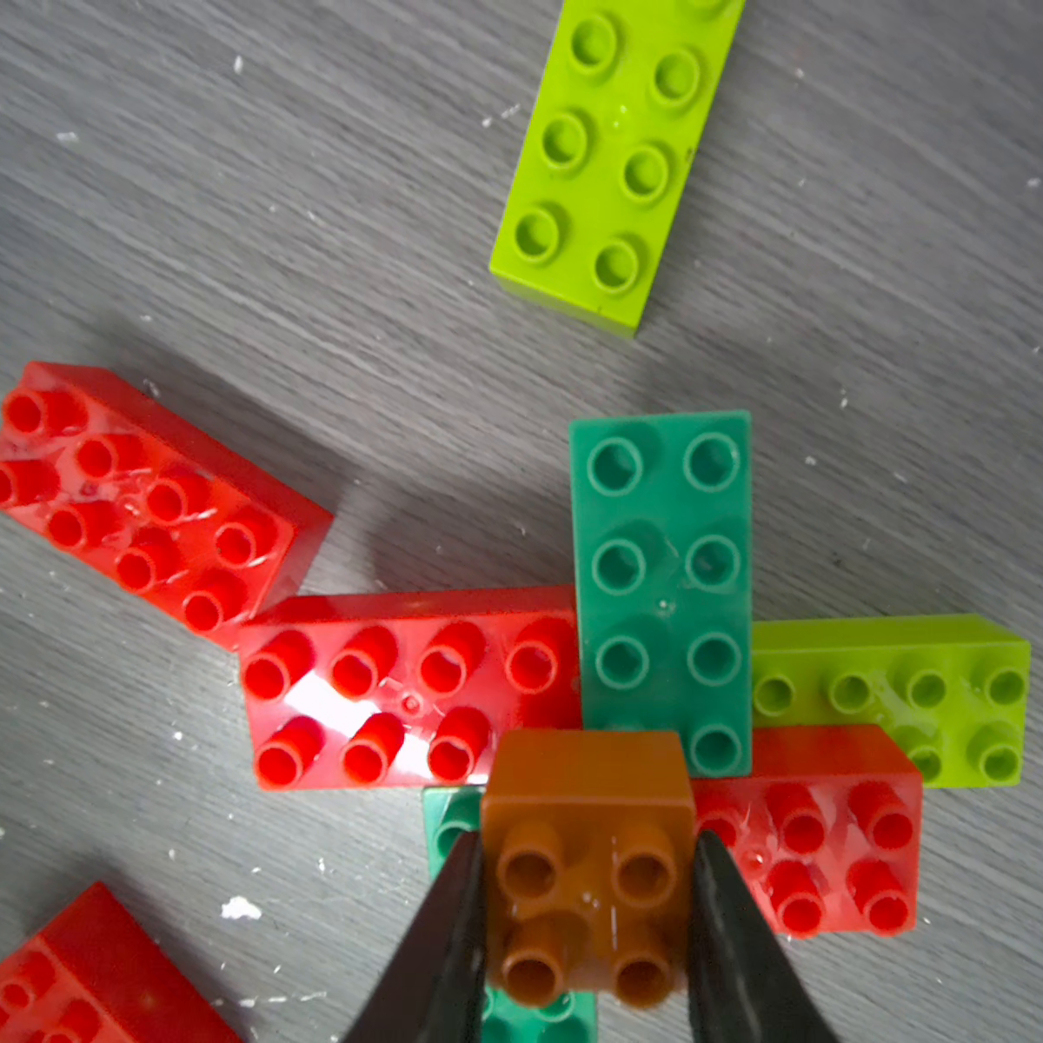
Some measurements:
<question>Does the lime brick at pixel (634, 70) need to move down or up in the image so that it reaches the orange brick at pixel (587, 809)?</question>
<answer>down</answer>
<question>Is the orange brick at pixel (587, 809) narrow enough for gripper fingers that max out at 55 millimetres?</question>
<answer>yes</answer>
